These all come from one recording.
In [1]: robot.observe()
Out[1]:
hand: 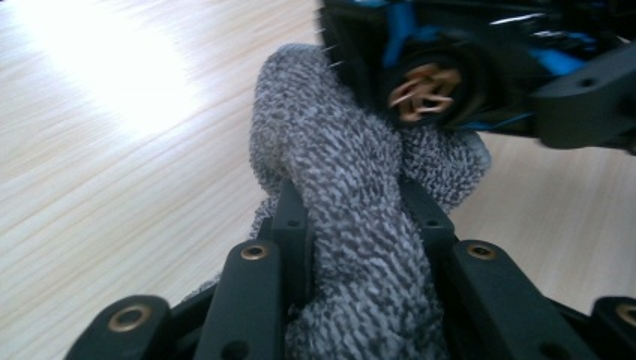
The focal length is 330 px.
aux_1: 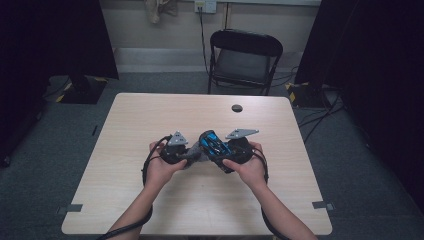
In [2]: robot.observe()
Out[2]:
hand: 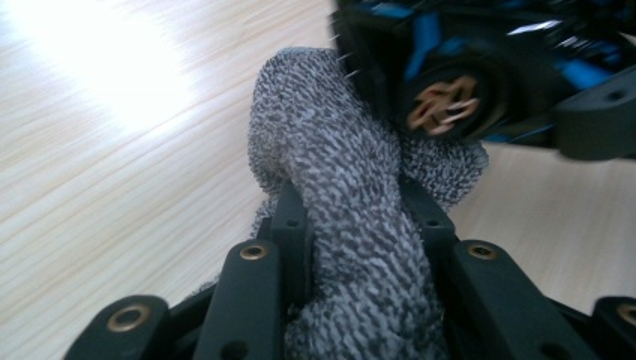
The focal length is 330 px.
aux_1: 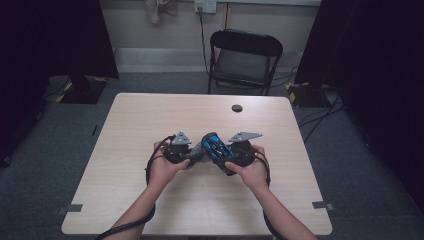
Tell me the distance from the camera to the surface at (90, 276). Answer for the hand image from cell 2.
14.7 centimeters.
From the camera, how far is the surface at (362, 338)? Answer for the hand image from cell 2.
It's 5.7 centimeters away.
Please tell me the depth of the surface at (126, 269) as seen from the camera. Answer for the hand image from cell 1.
Its depth is about 15.8 centimeters.
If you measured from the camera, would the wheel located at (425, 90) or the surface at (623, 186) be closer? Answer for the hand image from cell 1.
Going with the wheel located at (425, 90).
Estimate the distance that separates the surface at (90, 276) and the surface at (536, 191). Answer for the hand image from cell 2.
They're about 25.0 centimeters apart.
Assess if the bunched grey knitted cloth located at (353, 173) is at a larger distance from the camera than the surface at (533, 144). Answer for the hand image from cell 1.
No
